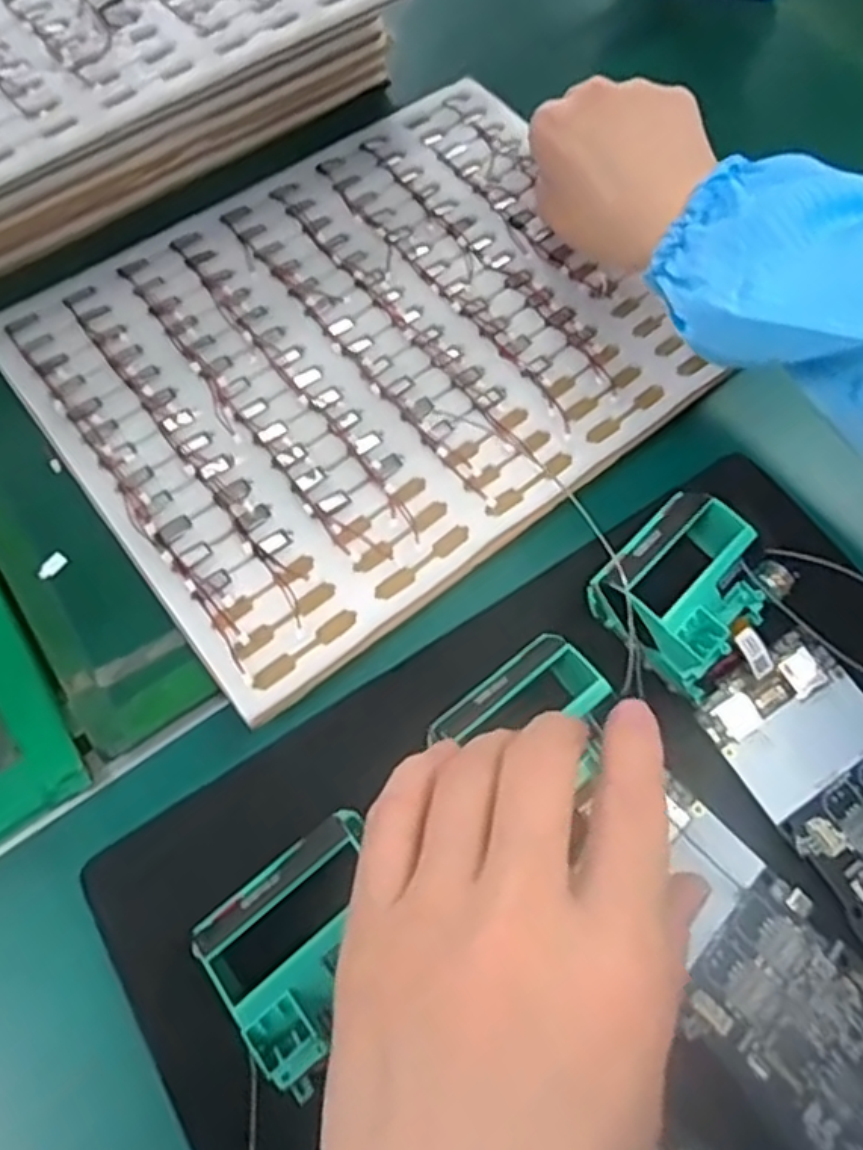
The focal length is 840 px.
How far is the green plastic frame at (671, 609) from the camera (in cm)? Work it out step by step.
Endpoints: (755, 532), (641, 652)
Physical size ≈ 7.0 cm
Apparent size = √((755 - 641)² + (652 - 532)²) = 166 px
Distance = focal length · physical size / apparent size = 840 · 7.0 / 166 = 35.4 cm
